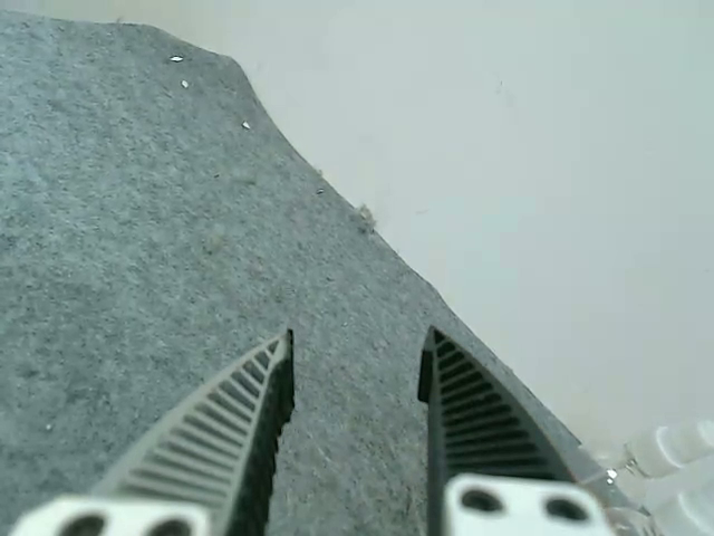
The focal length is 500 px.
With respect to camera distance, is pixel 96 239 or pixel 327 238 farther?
pixel 327 238

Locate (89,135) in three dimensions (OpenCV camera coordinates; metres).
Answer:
(-0.169, -0.090, 0.326)

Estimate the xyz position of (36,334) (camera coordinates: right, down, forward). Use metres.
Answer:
(-0.138, 0.026, 0.221)

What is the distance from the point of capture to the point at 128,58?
414 millimetres

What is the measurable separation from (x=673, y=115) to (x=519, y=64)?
12.8 centimetres

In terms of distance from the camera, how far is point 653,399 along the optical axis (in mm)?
437

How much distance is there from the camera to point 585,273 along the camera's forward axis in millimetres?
445

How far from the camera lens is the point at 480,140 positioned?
1.534 feet

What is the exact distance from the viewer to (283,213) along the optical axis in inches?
15.66

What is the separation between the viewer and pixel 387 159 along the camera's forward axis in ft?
1.700

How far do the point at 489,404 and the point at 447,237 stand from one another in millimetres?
416

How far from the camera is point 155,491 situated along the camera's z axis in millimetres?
81

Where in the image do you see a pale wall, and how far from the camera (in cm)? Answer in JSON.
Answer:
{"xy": [536, 169], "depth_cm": 44.8}

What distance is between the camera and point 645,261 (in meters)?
0.418

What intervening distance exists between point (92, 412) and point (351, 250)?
24.5cm

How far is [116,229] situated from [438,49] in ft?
1.090

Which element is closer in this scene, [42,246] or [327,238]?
[42,246]
